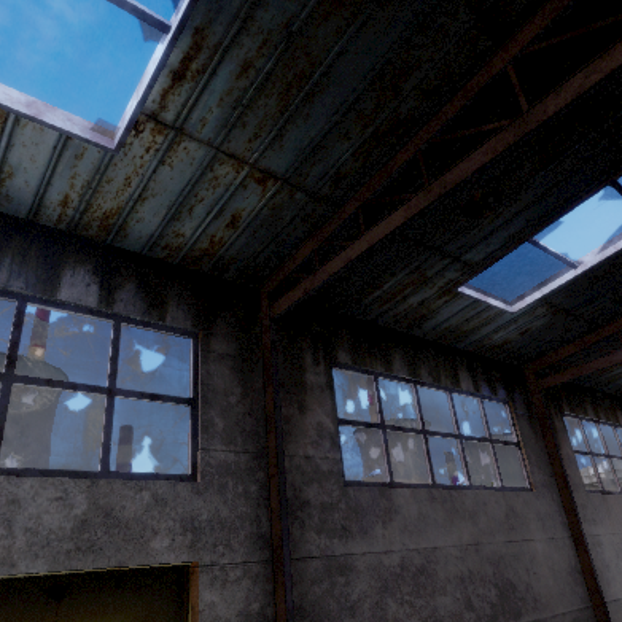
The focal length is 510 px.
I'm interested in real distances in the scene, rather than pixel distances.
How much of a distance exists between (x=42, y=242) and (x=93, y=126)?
66.2 inches

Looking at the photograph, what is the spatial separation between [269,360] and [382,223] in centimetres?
271

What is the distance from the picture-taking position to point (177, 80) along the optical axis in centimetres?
519

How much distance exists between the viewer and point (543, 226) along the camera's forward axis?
26.5 ft

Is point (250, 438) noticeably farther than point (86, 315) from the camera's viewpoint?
Yes

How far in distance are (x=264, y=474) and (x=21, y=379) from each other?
3.23m

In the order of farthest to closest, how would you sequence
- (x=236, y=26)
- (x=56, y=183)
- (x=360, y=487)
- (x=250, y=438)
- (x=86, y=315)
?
(x=360, y=487) > (x=250, y=438) > (x=86, y=315) > (x=56, y=183) > (x=236, y=26)

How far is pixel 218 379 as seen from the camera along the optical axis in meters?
7.14

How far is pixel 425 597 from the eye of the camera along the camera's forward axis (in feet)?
25.5

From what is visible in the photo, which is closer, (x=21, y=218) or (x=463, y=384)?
(x=21, y=218)

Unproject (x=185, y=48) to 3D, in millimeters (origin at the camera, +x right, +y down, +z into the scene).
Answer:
(-1195, -2496, 4939)

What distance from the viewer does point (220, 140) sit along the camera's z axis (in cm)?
587

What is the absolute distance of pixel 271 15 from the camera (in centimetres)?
480

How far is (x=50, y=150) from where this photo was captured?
222 inches

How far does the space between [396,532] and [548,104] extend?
6375mm

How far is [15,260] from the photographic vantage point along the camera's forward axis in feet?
20.0

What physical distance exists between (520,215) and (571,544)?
7.72m

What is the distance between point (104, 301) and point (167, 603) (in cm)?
369

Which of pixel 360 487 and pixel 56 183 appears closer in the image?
pixel 56 183

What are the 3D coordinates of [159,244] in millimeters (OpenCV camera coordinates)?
(-2097, -923, 7135)

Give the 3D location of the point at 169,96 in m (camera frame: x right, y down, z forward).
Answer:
(-1.45, -2.20, 5.32)

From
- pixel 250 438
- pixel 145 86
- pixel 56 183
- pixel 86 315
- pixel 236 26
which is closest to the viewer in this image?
pixel 236 26

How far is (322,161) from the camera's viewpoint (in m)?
6.34
